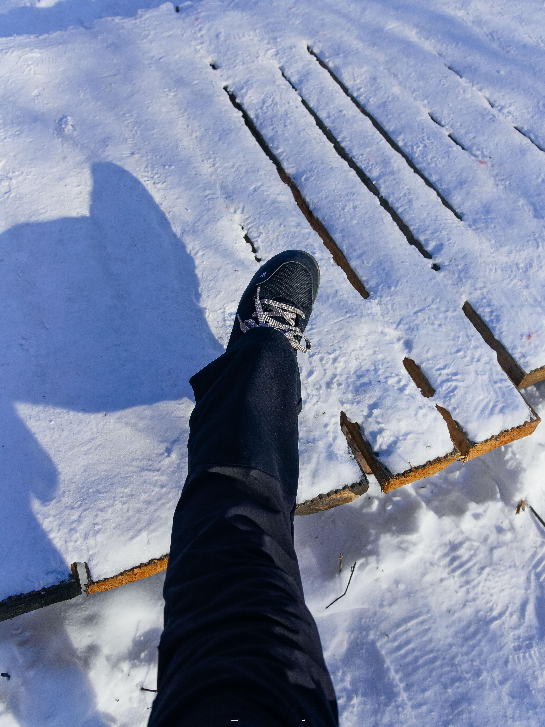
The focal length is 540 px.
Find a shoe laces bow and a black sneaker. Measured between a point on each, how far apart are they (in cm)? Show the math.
Shoe laces bow: at (272, 323), depth ≈ 75.5 cm
Black sneaker: at (280, 297), depth ≈ 78.6 cm
Difference in the image plane ≈ 4.2 cm
Depth difference = 78.6 − 75.5 = 3.1 cm
Distance = √(difference in the image plane² + depth difference²) = √(4.2² + 3.1²) = 5.2 cm
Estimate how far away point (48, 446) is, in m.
0.723
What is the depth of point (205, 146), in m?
0.997
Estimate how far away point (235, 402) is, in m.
0.613
